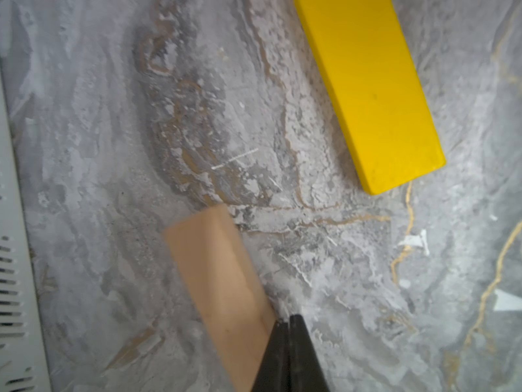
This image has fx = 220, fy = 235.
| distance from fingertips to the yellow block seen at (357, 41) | 0.109 m |
